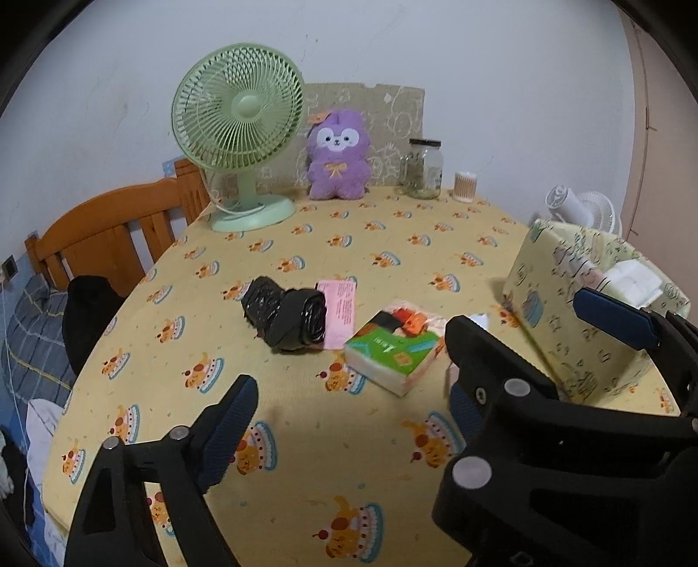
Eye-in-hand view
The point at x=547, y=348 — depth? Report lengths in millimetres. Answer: Around 188 millimetres
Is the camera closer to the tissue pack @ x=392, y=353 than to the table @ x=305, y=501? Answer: No
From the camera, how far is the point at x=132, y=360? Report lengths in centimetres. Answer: Around 19.6 centimetres
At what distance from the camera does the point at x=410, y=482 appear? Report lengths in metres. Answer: Around 0.131 metres
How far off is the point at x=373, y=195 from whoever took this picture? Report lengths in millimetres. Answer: Around 575 millimetres
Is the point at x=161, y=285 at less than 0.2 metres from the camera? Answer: No
